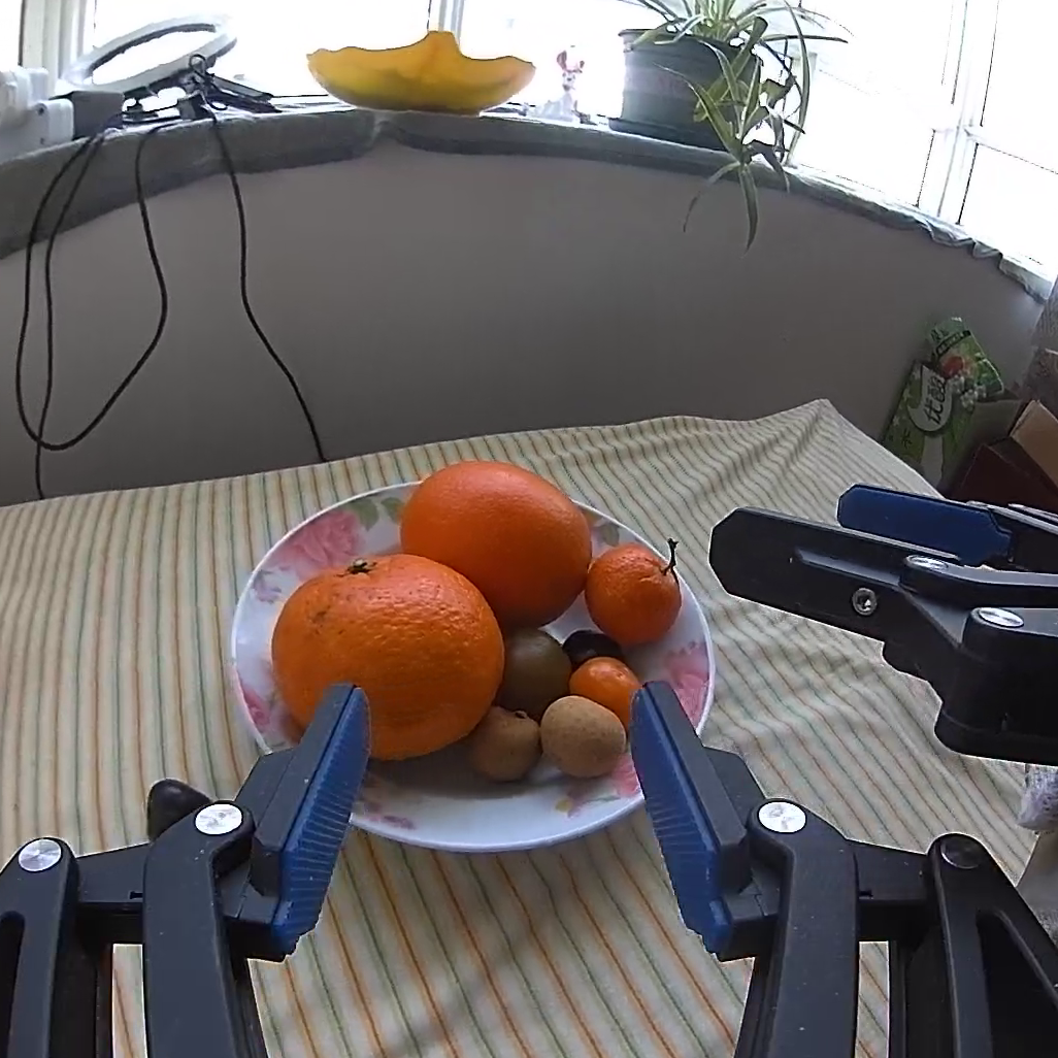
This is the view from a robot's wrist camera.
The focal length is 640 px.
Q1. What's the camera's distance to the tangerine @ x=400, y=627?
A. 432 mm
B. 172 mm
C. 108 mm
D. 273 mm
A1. B

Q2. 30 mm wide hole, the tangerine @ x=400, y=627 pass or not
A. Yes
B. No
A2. B

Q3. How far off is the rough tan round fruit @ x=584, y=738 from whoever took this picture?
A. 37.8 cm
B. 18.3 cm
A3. B

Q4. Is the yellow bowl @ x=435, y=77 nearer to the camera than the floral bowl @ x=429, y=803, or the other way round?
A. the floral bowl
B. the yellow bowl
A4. A

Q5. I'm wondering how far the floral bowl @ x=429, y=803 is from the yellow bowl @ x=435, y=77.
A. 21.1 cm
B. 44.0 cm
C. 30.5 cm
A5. B

